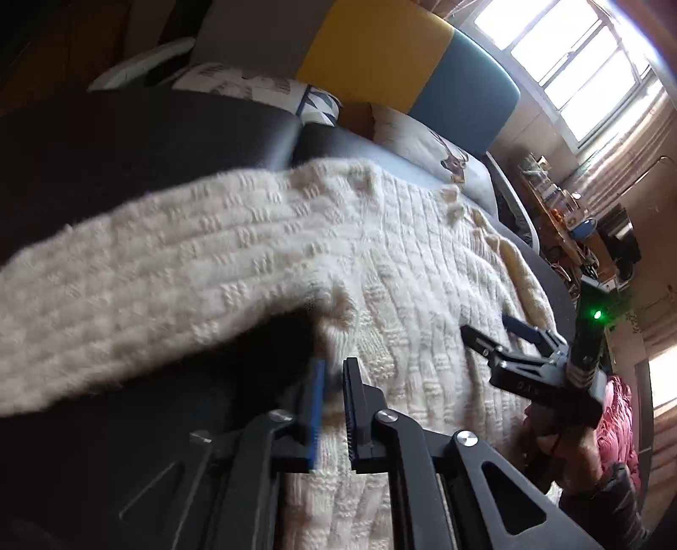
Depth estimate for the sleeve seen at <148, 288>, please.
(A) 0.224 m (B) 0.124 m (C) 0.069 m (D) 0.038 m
B
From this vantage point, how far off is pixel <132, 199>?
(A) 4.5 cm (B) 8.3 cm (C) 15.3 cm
C
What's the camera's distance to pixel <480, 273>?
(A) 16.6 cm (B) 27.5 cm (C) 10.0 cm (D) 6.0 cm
B
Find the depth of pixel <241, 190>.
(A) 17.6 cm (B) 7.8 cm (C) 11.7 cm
A
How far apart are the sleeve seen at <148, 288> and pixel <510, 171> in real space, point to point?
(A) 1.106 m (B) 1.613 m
B
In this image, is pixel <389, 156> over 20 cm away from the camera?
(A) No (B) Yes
B
